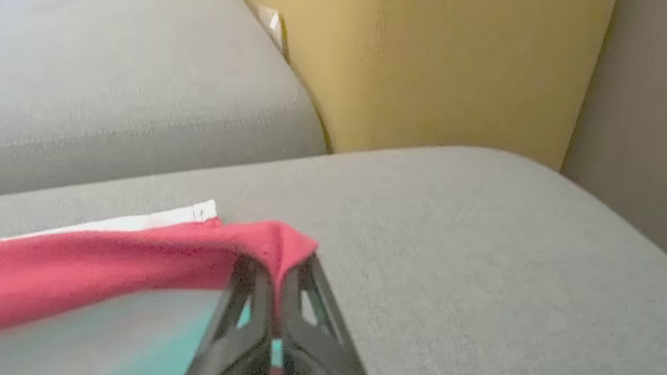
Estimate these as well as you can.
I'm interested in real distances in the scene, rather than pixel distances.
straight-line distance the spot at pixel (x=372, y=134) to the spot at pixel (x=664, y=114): 31.8 centimeters.
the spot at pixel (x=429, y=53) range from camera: 61.1 centimeters.
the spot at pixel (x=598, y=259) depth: 38.7 centimeters.
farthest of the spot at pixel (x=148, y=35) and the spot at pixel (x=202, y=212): The spot at pixel (x=148, y=35).
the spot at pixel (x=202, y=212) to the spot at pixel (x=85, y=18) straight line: 66.6 centimeters.
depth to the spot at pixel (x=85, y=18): 88.9 centimeters.
